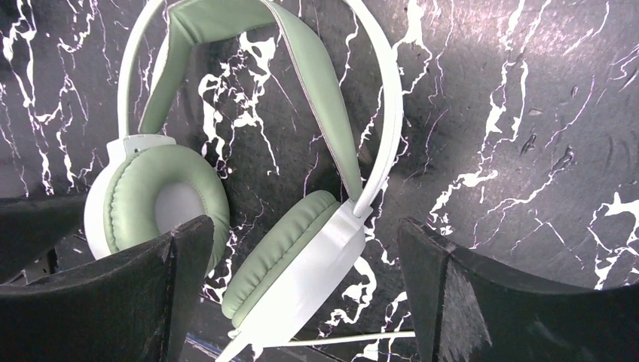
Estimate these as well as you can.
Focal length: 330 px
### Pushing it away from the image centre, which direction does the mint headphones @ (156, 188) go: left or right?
left

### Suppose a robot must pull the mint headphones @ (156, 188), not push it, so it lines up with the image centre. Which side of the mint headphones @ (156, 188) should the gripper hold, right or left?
right

